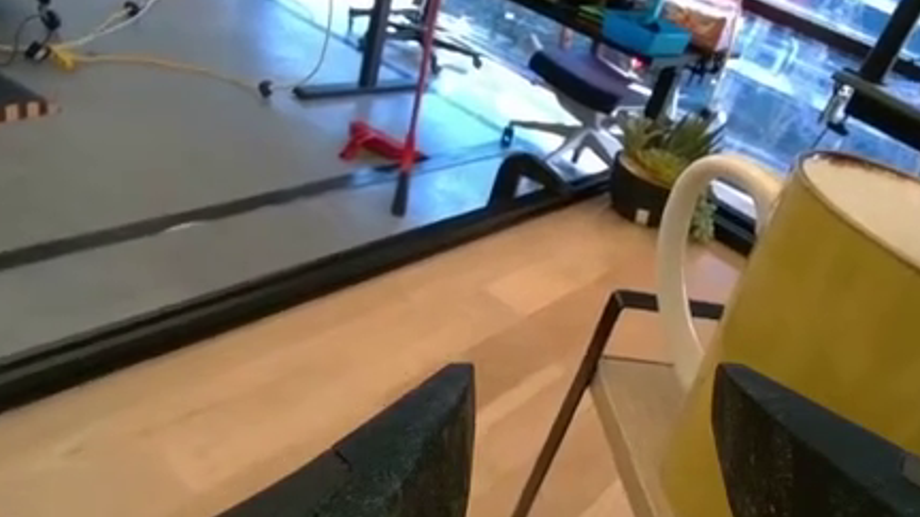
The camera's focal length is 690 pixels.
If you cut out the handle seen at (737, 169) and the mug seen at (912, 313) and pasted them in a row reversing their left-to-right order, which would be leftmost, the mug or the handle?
the mug

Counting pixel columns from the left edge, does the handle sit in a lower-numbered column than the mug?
yes

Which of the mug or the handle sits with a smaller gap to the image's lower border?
the mug

